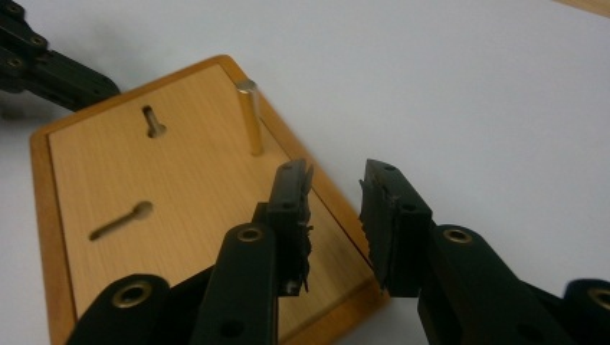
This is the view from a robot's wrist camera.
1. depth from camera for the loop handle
I don't see any loop handle in this image.
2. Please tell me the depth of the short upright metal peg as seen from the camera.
12.9 centimetres
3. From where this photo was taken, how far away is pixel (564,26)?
22.3 centimetres
